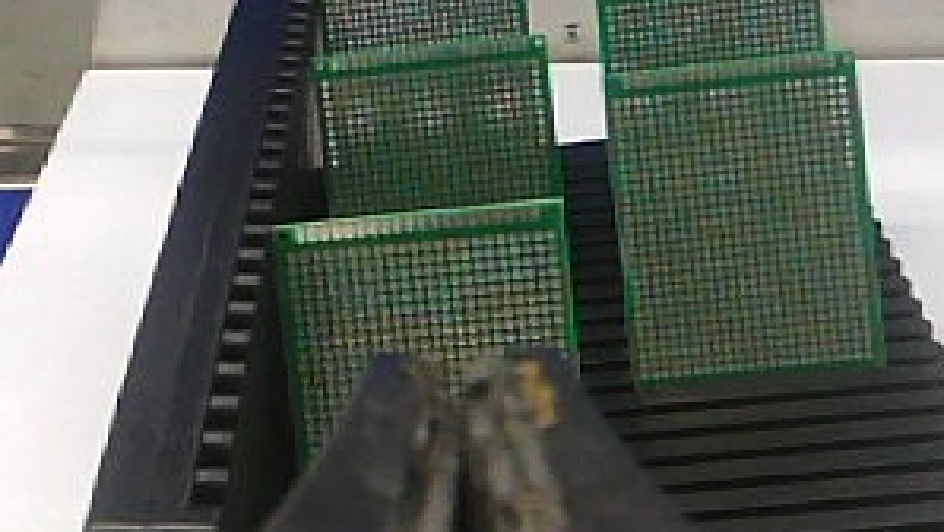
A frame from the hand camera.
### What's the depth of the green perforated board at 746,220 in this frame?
37.0 centimetres

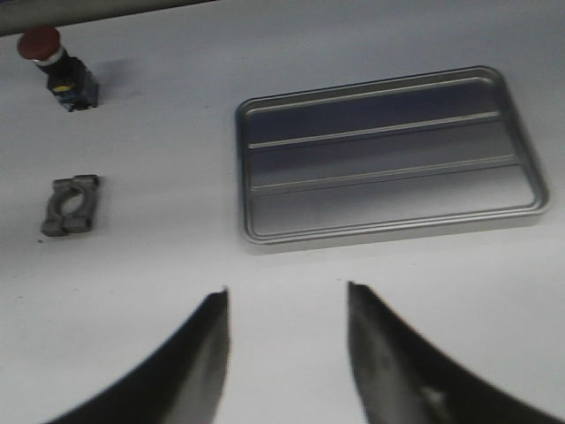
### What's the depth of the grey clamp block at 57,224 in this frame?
36.9 centimetres

